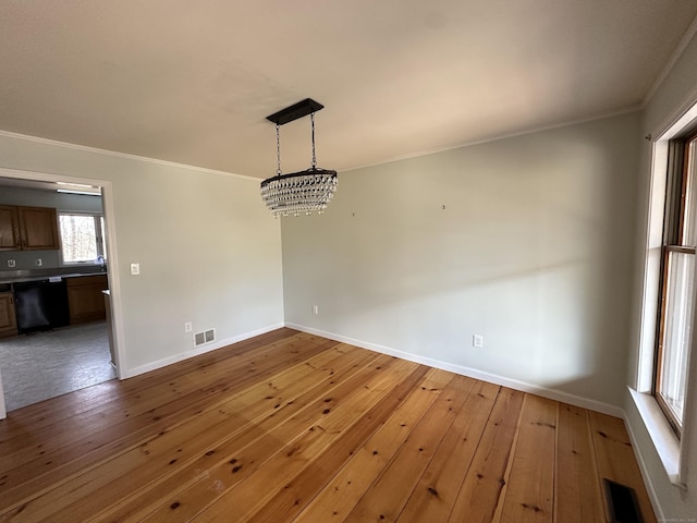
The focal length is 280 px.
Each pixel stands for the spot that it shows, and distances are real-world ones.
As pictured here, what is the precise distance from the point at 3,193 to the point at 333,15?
661 centimetres

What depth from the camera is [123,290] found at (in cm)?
303

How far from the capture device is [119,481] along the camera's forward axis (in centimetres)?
177

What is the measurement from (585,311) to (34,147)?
194 inches

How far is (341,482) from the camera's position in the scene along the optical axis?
1.74 metres

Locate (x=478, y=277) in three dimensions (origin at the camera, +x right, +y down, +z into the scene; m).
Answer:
(1.31, 0.16, 2.85)

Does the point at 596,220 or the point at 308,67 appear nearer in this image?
the point at 308,67

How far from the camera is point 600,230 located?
7.44 feet

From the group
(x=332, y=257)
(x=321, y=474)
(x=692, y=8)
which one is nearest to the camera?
(x=692, y=8)

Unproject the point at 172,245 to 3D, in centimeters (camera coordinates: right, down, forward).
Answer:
(-211, -19, 339)

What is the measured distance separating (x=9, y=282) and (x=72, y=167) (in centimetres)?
341

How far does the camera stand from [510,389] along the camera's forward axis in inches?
108

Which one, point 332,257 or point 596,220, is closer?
point 596,220

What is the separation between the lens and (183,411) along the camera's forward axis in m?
2.48

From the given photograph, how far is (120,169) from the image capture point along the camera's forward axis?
2953 millimetres

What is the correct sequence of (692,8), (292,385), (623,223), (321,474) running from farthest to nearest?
(292,385) > (623,223) > (321,474) > (692,8)

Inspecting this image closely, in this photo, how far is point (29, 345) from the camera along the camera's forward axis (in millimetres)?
4031

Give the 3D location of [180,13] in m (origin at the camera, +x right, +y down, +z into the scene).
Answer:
(-0.67, -0.99, 1.13)

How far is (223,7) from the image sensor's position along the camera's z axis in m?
1.11

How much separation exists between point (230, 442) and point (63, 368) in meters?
2.75

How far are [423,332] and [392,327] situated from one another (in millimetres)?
398

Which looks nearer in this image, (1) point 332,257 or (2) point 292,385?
(2) point 292,385

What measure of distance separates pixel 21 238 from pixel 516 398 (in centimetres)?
753
